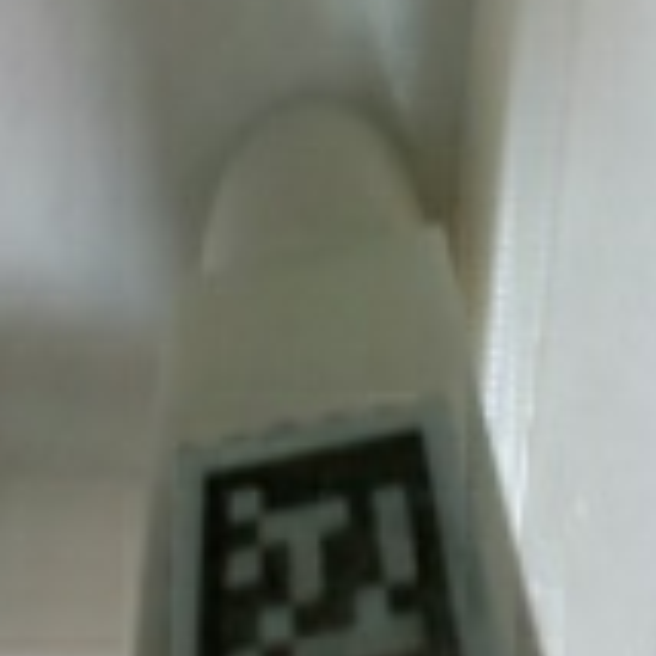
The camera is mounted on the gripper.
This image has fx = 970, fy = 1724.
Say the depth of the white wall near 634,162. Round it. 4 inches.
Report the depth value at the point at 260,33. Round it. 5 inches.
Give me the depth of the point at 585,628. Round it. 5 inches.
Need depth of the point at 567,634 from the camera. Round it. 5 inches.
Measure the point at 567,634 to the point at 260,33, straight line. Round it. 2 inches.
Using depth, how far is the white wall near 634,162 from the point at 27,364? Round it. 3 inches.
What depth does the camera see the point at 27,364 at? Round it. 5 inches.
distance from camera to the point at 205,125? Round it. 5 inches.
